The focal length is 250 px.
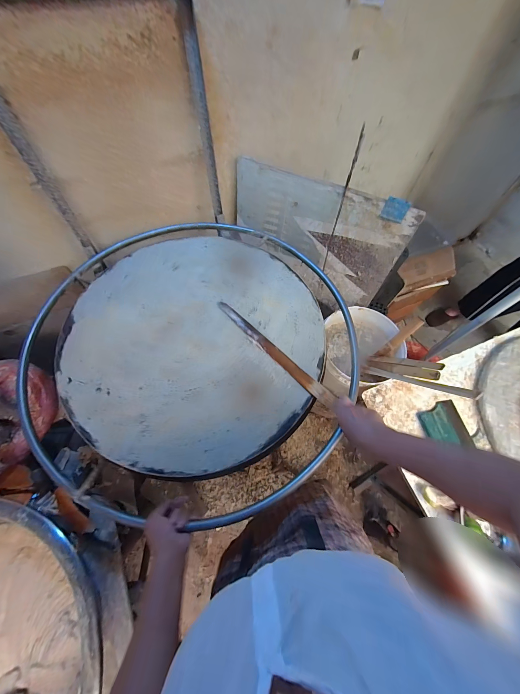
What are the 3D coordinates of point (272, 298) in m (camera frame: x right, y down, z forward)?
(0.035, -0.131, 0.685)

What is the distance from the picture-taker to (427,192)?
4.203ft

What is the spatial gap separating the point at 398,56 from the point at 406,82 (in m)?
0.105

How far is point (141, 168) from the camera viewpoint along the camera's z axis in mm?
766

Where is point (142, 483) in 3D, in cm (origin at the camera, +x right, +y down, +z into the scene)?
(-52.8, 61.3, 113.8)

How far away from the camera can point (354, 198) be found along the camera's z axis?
0.765 meters

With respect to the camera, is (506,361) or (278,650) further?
(506,361)

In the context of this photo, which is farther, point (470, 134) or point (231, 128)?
point (470, 134)

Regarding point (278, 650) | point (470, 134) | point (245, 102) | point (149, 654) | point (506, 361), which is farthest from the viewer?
point (470, 134)

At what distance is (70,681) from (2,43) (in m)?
1.223

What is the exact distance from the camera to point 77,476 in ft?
2.183

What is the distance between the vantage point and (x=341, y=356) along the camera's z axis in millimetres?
904

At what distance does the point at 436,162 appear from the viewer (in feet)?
3.862

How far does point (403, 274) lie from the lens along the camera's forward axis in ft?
3.847

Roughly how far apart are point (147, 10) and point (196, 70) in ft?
0.394

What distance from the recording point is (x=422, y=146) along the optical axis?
111.8 centimetres

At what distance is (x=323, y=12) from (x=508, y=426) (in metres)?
1.191

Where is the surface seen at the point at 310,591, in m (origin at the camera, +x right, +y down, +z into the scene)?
(0.048, 0.233, 0.243)

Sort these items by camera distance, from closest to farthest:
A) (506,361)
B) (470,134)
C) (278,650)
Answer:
(278,650) → (506,361) → (470,134)

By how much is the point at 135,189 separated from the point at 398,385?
1021mm

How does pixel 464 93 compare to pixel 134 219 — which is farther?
pixel 464 93

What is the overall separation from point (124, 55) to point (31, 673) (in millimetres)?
1274

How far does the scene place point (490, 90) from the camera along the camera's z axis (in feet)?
3.225
